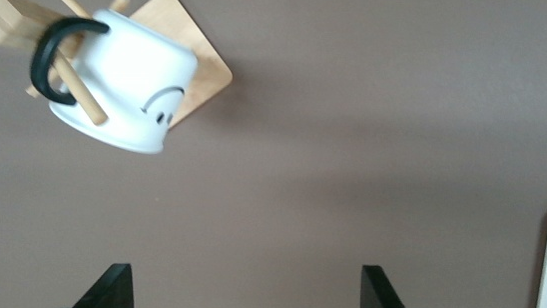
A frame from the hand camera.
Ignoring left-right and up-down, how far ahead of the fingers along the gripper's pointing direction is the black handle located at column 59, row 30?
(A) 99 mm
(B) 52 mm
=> A
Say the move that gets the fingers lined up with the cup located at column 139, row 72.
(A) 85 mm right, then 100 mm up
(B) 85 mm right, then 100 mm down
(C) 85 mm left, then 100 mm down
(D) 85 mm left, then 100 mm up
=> D
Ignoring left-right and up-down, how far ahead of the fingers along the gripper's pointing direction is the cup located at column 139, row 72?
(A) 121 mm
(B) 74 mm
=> A
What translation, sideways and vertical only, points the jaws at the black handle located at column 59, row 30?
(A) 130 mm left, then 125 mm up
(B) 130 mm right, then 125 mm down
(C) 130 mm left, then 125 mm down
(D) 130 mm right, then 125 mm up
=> A
